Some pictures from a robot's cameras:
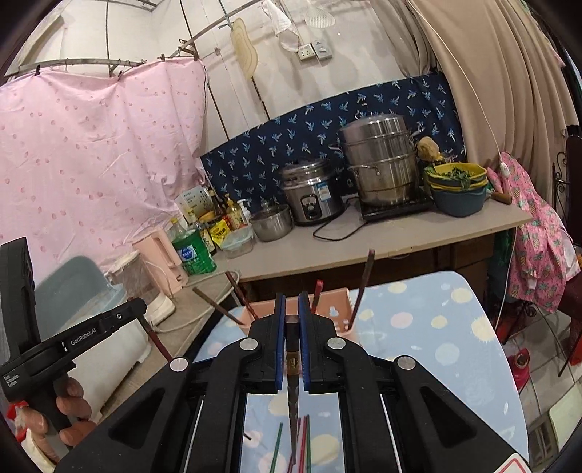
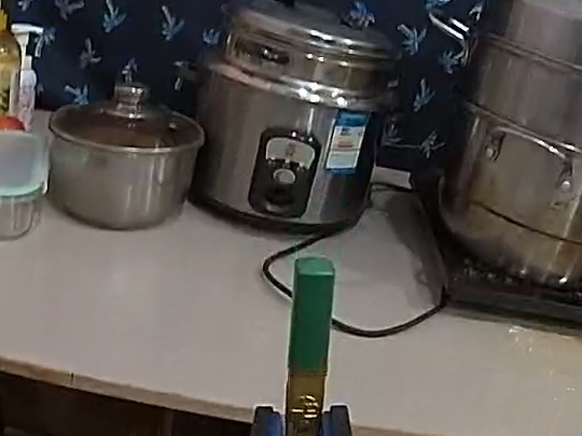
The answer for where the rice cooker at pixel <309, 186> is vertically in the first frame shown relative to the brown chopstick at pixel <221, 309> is up.
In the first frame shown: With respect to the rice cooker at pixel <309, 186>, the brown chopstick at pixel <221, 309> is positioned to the left in the frame.
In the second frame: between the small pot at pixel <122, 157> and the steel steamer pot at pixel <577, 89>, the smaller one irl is the small pot.
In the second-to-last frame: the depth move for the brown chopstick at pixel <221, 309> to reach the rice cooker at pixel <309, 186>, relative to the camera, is farther
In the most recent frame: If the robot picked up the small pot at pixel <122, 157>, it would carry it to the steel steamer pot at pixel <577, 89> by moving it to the right in the frame.
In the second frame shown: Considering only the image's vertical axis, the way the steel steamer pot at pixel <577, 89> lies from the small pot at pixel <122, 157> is up.
